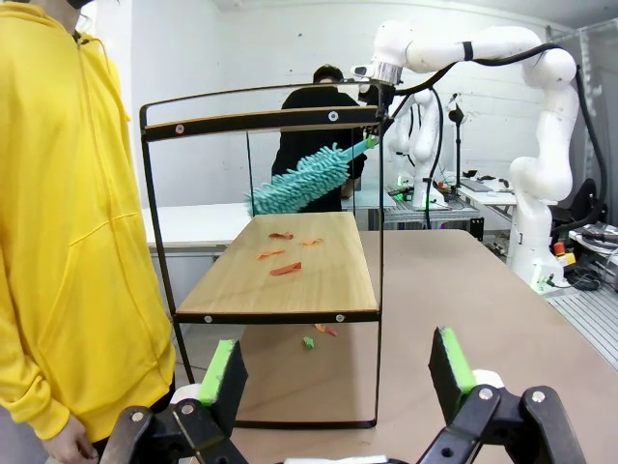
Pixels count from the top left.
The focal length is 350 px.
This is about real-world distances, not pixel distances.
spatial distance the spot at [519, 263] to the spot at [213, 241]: 0.96 m
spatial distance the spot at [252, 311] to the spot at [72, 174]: 0.34 m
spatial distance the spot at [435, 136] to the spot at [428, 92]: 0.26 m
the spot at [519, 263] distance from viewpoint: 0.90 m
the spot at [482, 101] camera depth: 3.17 m
